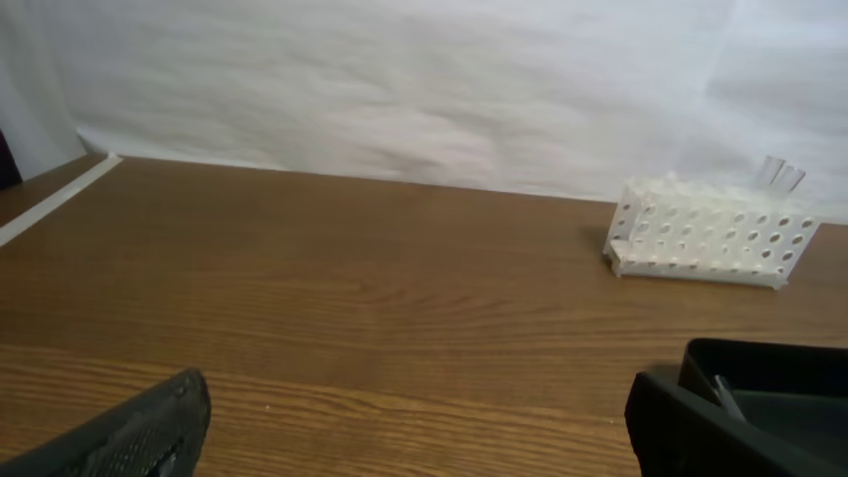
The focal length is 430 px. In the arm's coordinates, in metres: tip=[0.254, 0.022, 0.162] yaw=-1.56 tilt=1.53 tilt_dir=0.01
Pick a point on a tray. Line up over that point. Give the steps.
Tray: at (777, 361)
Where the gripper would land: below the image
Error right in the image ~ 0.269 m
Error up in the image ~ 0.184 m
Image right, in the arm's axes = (cos(yaw), sin(yaw)) = (cos(-1.56), sin(-1.56)) = (0.011, -1.000)
Image up, in the arm's axes = (-sin(yaw), cos(yaw)) = (1.000, 0.011)
Move = error right * image right + error up * image up = 0.269 * (0.011, -1.000) + 0.184 * (1.000, 0.011) = (0.187, -0.267) m
New position = tip + move = (0.254, 0.022) + (0.187, -0.267) = (0.441, -0.245) m
Distance to move = sqrt(0.187**2 + (-0.267)**2) = 0.326 m
Lined up before the move (within 0.02 m)? 0.326 >= 0.02, so no
